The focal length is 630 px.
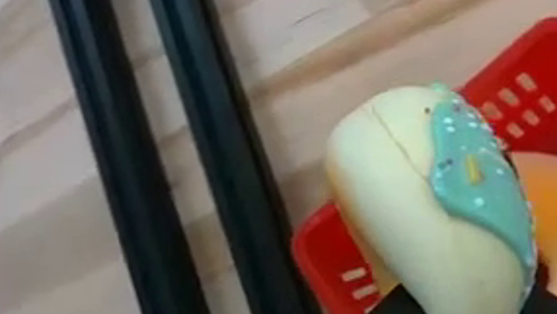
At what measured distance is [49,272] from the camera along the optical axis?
0.352m

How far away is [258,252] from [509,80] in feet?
0.422

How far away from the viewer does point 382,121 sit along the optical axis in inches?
3.95

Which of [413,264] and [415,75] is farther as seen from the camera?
[415,75]

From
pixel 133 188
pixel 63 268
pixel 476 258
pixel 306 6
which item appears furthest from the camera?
pixel 63 268

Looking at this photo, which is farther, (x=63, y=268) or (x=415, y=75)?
(x=63, y=268)

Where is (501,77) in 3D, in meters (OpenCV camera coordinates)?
(0.069, -0.025, 0.187)

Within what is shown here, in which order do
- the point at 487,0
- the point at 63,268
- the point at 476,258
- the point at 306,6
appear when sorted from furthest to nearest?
1. the point at 63,268
2. the point at 306,6
3. the point at 487,0
4. the point at 476,258

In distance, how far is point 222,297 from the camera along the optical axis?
11.60 inches

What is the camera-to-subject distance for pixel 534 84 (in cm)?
18.8

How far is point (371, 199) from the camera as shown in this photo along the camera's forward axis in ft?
0.312

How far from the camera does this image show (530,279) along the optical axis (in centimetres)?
8.4

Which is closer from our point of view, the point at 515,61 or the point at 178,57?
the point at 515,61

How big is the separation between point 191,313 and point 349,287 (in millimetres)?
102

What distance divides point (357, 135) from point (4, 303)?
1.051 ft

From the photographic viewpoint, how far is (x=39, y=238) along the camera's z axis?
357mm

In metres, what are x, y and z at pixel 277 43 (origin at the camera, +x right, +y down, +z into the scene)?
(0.001, -0.050, 0.290)

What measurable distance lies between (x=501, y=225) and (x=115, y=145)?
25.0 cm

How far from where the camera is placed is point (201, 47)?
290 millimetres

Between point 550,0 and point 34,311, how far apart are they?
0.297 metres

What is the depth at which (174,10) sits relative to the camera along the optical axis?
299 mm

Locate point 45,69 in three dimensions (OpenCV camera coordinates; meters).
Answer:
(-0.118, -0.045, 0.363)

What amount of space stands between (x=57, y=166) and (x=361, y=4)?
0.183m
